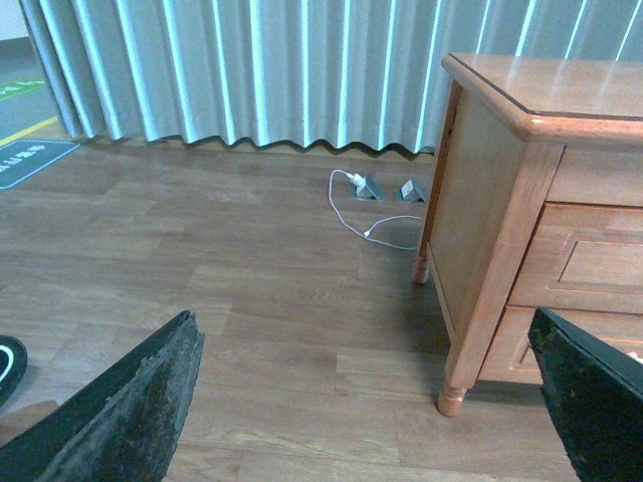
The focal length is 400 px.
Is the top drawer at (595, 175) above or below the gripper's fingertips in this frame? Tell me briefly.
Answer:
In the frame, the top drawer at (595, 175) is above the gripper's fingertips.
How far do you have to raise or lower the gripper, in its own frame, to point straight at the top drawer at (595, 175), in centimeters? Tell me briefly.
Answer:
Move the gripper 7.5 centimeters down.
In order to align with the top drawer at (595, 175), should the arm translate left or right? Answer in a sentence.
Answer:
In the photo, the top drawer at (595, 175) is found to the right of the gripper.
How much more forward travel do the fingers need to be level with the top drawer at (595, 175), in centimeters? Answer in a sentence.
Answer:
Measured along the approach axis, the fingertips are short of the top drawer at (595, 175) by 31.4 centimeters.
